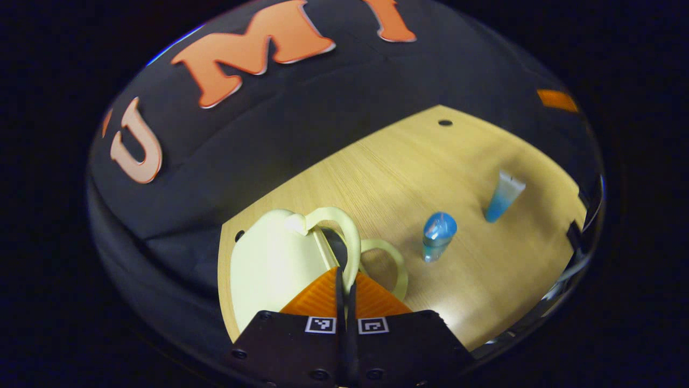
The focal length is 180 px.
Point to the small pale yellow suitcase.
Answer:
(269, 264)

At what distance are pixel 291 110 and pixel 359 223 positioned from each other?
0.340m

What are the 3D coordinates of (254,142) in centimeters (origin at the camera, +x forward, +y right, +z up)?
(37.7, -22.5, 15.8)

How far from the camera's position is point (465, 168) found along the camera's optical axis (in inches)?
13.94

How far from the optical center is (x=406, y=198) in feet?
1.236

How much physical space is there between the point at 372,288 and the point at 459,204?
30.3 centimetres

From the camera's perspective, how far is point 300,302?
3.26 inches

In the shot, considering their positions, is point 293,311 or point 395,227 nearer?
point 293,311

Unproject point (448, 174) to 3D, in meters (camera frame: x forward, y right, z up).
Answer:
(0.367, 0.261, 0.063)

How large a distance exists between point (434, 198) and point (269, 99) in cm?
43.8

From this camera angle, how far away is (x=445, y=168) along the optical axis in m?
0.384

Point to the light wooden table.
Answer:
[409,161]

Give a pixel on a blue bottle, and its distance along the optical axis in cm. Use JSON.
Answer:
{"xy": [437, 236], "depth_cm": 15.1}

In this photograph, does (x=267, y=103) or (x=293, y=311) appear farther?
(x=267, y=103)

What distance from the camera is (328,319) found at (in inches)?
2.46

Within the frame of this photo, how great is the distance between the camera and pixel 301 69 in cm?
25.4

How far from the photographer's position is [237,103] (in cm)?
27.4

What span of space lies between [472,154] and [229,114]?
64.0 cm

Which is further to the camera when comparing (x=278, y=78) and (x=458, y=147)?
(x=458, y=147)

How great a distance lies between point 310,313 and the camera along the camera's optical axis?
0.235 ft
